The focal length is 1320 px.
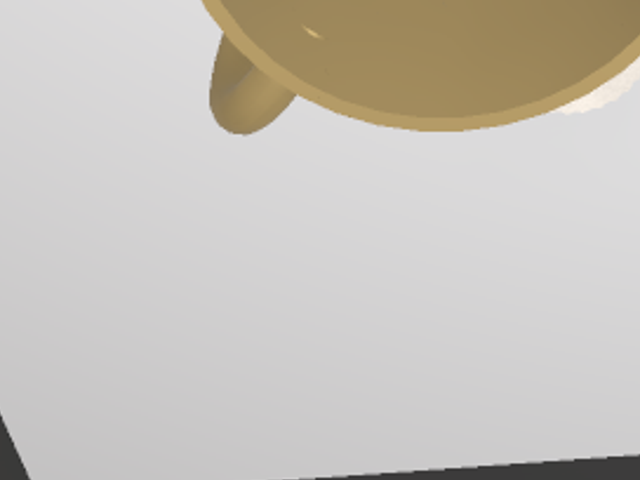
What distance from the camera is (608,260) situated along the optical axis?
384 mm

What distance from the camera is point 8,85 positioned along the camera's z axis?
0.36 m

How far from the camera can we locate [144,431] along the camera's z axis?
0.44m

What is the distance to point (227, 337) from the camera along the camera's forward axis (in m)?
0.41
